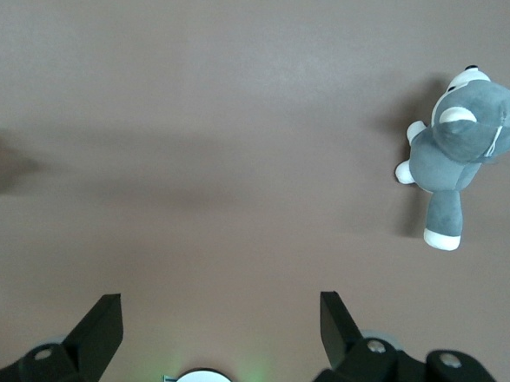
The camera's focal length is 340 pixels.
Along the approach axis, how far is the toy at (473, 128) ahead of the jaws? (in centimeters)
28.2 cm.
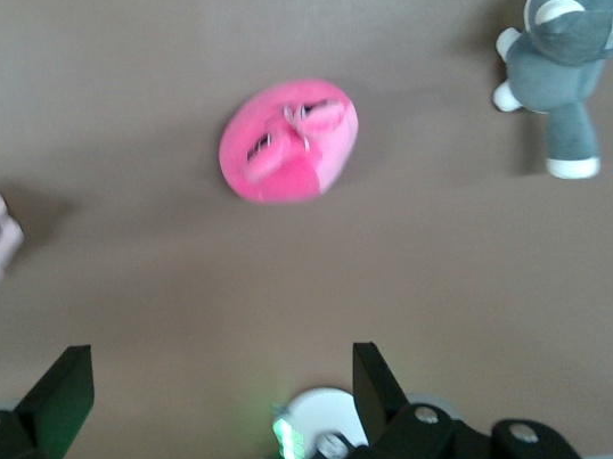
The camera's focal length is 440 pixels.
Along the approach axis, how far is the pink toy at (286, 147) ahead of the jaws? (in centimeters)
32.3 cm.
